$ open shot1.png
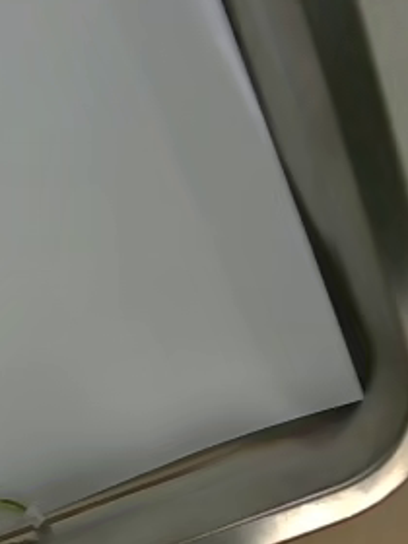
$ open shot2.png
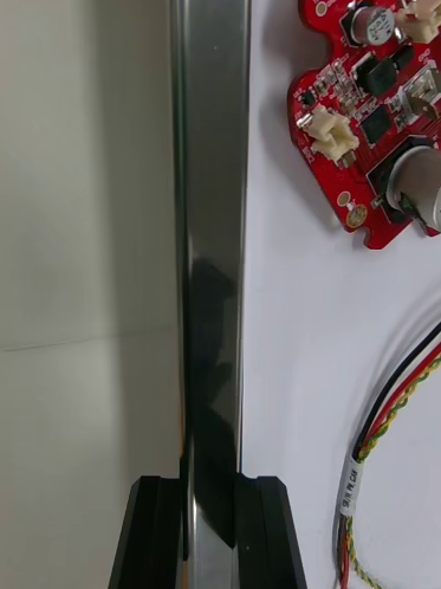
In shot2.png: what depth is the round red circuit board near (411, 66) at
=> 11.0 centimeters
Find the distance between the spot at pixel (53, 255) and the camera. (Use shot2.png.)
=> 10.8 centimeters
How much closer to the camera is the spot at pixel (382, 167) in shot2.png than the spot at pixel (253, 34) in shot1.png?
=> 8.4 centimeters
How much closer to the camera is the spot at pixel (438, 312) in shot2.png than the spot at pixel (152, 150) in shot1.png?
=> 5.3 centimeters
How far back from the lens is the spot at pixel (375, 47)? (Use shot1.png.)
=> 21.8 centimeters
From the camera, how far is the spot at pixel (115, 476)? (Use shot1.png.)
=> 22.7 centimeters
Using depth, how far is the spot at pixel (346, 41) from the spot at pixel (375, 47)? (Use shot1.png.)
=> 3.8 centimeters
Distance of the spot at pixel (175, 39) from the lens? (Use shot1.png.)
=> 20.7 centimeters
